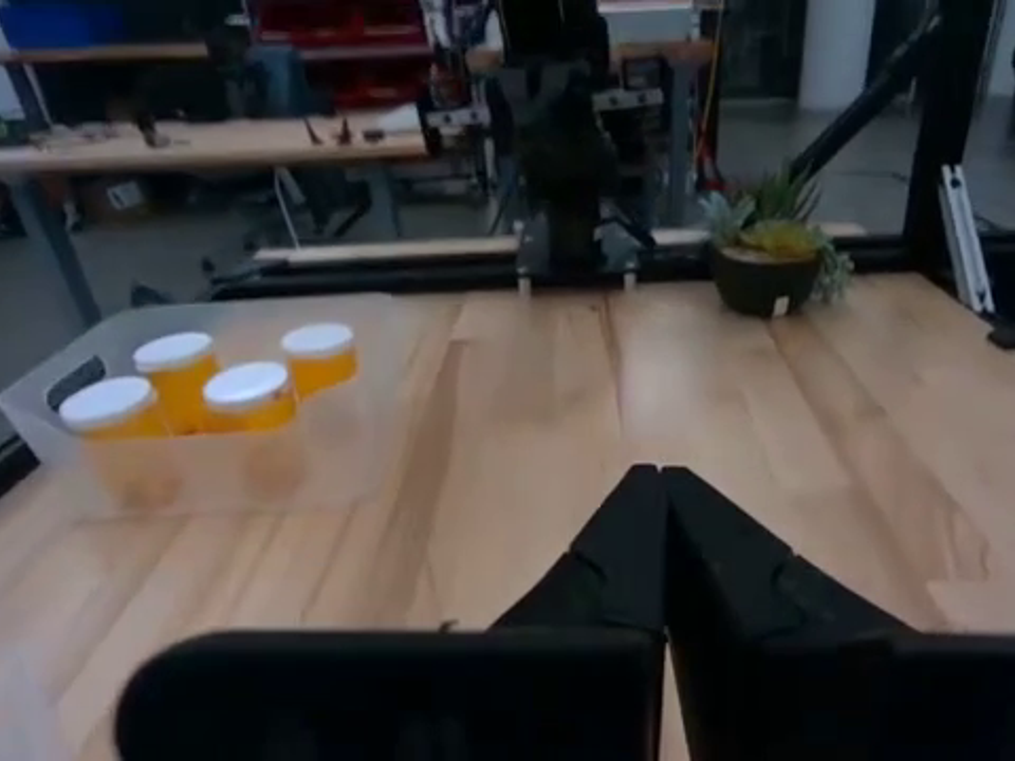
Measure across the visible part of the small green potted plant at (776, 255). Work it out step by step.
True size ≈ 12.0 cm
Endpoints: (753, 185), (795, 309)
Apparent size = √((795 − 753)² + (309 − 185)²) = 131 px
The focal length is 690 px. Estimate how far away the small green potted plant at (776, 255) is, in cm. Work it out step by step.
Distance = focal length × true size / apparent size = 690 × 12.0 / 131 = 63.2 cm
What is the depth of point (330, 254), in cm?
80.2
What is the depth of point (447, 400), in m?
0.505
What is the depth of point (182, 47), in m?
3.226
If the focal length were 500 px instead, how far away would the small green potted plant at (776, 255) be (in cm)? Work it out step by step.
Distance = focal length × true size / apparent size = 500 × 12.0 / 131 = 45.8 cm
